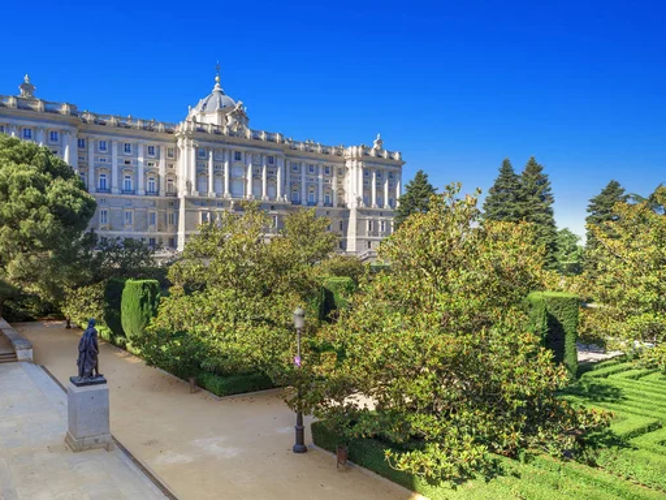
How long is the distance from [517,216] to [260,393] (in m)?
35.8

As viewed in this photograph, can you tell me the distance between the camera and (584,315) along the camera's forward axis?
22.8m

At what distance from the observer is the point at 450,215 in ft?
40.9

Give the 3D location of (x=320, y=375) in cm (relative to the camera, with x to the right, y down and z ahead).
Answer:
(-30, 300, 1322)

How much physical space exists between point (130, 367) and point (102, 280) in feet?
33.1

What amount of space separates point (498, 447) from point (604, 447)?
2453 mm

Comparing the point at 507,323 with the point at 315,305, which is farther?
the point at 315,305

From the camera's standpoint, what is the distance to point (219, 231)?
19.9 m

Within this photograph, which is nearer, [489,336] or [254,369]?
[489,336]

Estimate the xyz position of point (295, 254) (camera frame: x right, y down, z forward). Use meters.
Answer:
(-1.37, 0.17, 20.32)

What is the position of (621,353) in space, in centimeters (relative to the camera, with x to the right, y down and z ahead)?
(1283, 461, 2511)

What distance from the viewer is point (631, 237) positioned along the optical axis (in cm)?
2244

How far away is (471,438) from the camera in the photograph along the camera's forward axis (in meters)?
10.2

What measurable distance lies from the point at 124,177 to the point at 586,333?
1929 inches

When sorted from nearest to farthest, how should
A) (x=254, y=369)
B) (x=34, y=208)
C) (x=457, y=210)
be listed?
1. (x=457, y=210)
2. (x=254, y=369)
3. (x=34, y=208)

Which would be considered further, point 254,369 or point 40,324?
point 40,324

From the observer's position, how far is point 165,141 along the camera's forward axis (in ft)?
200

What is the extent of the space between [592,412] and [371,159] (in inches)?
2609

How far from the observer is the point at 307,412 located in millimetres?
12206

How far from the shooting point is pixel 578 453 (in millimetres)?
11745

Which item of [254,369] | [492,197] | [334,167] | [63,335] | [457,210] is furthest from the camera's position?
[334,167]

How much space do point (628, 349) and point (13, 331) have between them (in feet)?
84.6

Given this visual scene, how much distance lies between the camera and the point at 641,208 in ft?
78.5
